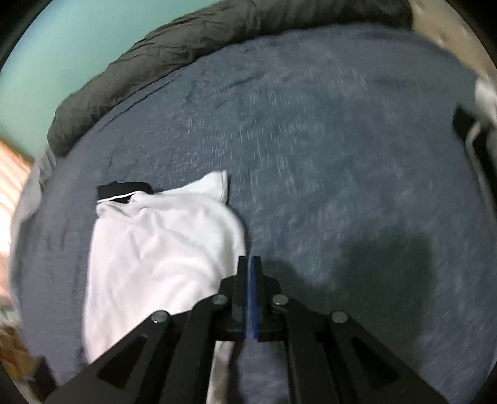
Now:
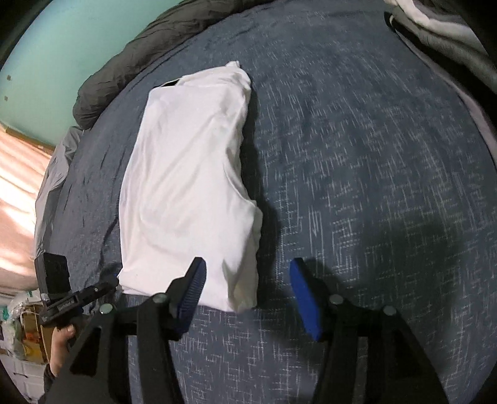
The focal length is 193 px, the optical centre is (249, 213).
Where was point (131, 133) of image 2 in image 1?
[86, 221]
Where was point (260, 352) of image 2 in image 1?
out of view
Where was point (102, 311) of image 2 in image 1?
on the gripper
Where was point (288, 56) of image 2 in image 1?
[317, 191]
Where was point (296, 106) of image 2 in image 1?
hidden
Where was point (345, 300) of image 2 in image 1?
on the gripper
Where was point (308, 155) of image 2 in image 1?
out of view
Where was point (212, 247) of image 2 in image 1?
out of view
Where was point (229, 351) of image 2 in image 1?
out of view
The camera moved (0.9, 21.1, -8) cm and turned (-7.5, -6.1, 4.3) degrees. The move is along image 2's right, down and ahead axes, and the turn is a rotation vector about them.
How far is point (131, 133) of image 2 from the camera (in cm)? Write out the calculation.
Same point in image 1: (86, 221)
Lens distortion: too large to triangulate
Estimated depth ≈ 40.6 cm
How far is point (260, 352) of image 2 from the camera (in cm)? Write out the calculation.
Same point in image 1: out of view, so can't triangulate
Estimated depth ≈ 13.5 cm
